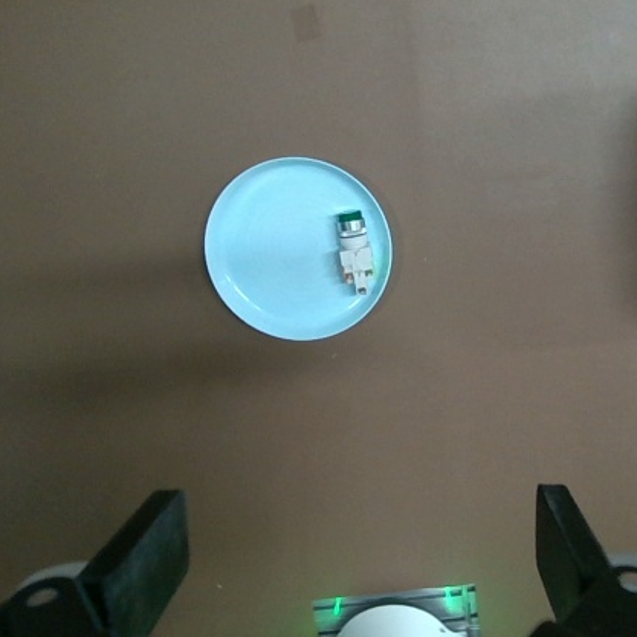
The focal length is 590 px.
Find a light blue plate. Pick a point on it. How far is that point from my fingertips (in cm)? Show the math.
Where the fingertips would meet: pixel (365, 500), depth ≈ 16.4 cm
Light blue plate: pixel (269, 239), depth ≈ 59.6 cm
Ahead = object depth − fingertip depth = 59.6 − 16.4 = 43.2 cm
Right of the fingertips ≈ -12.3 cm
Down from the fingertips ≈ -10.1 cm
Total distance = √(ahead² + right² + down²) = √(43.2² + (-12.3)² + (-10.1)²) = 46.0 cm
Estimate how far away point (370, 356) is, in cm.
63.1
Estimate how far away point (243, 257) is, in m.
0.598
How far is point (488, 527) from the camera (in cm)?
68.4
